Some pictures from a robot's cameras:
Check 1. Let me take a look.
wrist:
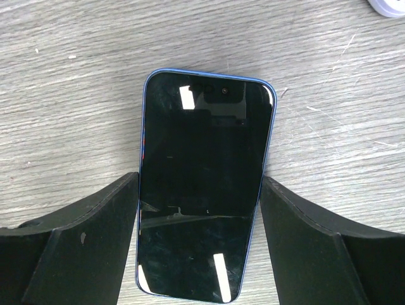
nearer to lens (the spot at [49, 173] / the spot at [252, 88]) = the spot at [252, 88]
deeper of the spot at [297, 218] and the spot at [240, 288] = the spot at [240, 288]
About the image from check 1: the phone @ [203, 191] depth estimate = 0.143m
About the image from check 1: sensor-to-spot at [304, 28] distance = 0.133m
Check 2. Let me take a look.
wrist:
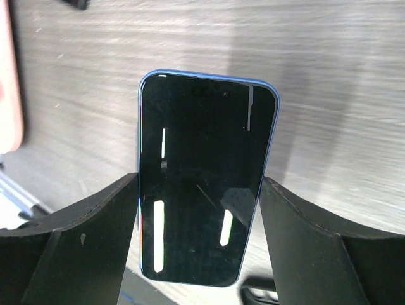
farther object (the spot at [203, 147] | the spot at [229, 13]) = the spot at [229, 13]
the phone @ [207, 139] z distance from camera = 0.133m
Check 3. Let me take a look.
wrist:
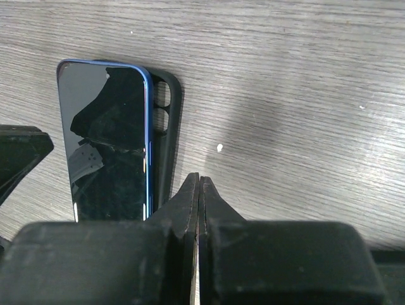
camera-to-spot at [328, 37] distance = 0.123m
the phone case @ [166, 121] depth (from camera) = 0.170m
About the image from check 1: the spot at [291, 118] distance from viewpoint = 0.143m
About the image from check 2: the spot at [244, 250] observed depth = 0.157m
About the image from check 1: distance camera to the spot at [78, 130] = 0.153m
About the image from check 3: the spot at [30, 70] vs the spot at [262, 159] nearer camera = the spot at [262, 159]
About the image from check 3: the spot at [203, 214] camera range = 0.088m
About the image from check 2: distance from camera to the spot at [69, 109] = 0.340m
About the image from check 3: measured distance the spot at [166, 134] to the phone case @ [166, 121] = 0.009m
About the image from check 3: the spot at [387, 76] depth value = 0.118m
